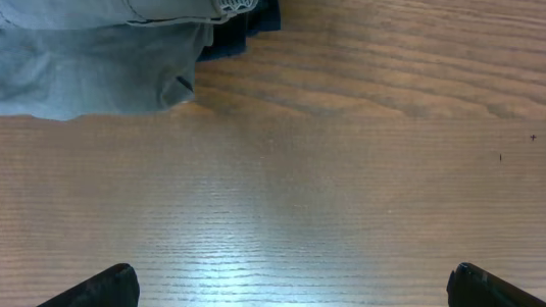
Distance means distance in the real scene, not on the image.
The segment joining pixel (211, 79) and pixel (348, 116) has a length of 0.12 m.
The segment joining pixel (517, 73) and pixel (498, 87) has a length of 0.02 m.
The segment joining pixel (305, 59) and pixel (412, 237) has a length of 0.18 m.
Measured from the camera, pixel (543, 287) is 0.29 m away.
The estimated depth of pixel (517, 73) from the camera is 0.29 m.
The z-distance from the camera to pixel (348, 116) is 0.28 m.
